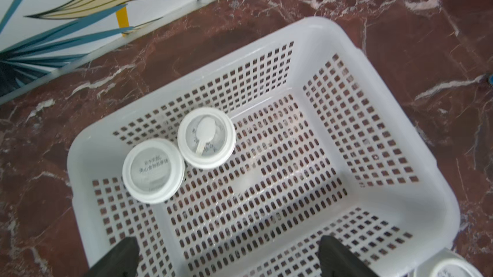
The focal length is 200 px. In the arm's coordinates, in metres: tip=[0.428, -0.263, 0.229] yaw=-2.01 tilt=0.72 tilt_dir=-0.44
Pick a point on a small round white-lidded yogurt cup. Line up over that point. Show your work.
Small round white-lidded yogurt cup: pixel (153, 165)
Going straight down, the gripper lands at: (228, 205)
Error right in the picture ≈ -0.088 m
Error up in the picture ≈ 0.049 m
Picture right, in the arm's axes = (cos(yaw), sin(yaw)) = (cos(-2.01), sin(-2.01)) = (-0.425, -0.905)
Picture up, in the arm's axes = (-sin(yaw), cos(yaw)) = (0.905, -0.425)
Move = error right * picture right + error up * picture up = -0.088 * (-0.425, -0.905) + 0.049 * (0.905, -0.425) = (0.082, 0.059) m
Target = tip + move = (0.428, -0.263) + (0.082, 0.059) = (0.510, -0.204) m
Length of the move = sqrt(0.082^2 + 0.059^2) = 0.101 m
Already lined up (within 0.02 m)? 0.101 >= 0.02, so no
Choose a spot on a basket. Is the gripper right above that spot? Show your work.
Basket: pixel (330, 167)
Going straight down, the gripper lands at: (228, 205)
Error right in the picture ≈ 0.157 m
Error up in the picture ≈ 0.052 m
Picture right, in the arm's axes = (cos(yaw), sin(yaw)) = (cos(-2.01), sin(-2.01)) = (-0.425, -0.905)
Picture up, in the arm's axes = (-sin(yaw), cos(yaw)) = (0.905, -0.425)
Move = error right * picture right + error up * picture up = 0.157 * (-0.425, -0.905) + 0.052 * (0.905, -0.425) = (-0.020, -0.164) m
Target = tip + move = (0.428, -0.263) + (-0.020, -0.164) = (0.408, -0.427) m
Length of the move = sqrt((-0.020)^2 + (-0.164)^2) = 0.165 m
Lined up (within 0.02 m)? 0.165 >= 0.02, so no
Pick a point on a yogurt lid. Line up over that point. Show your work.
Yogurt lid: pixel (205, 132)
Going straight down, the gripper lands at: (228, 205)
Error right in the picture ≈ -0.026 m
Error up in the picture ≈ 0.086 m
Picture right, in the arm's axes = (cos(yaw), sin(yaw)) = (cos(-2.01), sin(-2.01)) = (-0.425, -0.905)
Picture up, in the arm's axes = (-sin(yaw), cos(yaw)) = (0.905, -0.425)
Move = error right * picture right + error up * picture up = -0.026 * (-0.425, -0.905) + 0.086 * (0.905, -0.425) = (0.089, -0.013) m
Target = tip + move = (0.428, -0.263) + (0.089, -0.013) = (0.517, -0.276) m
Length of the move = sqrt(0.089^2 + (-0.013)^2) = 0.090 m
Already lined up (within 0.02 m)? 0.090 >= 0.02, so no
